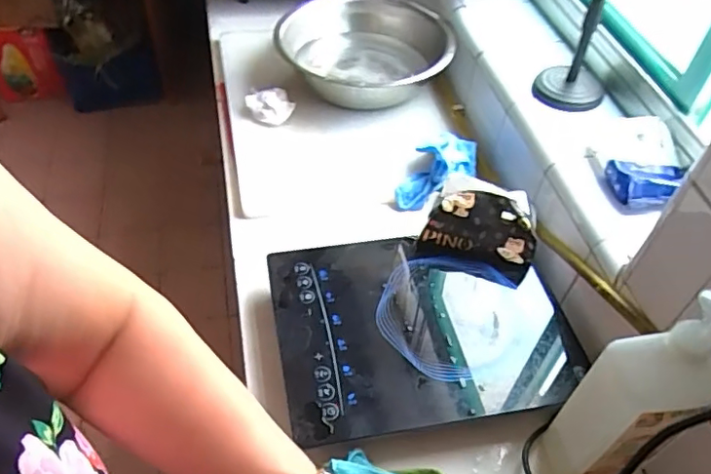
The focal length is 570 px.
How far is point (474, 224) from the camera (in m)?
0.782
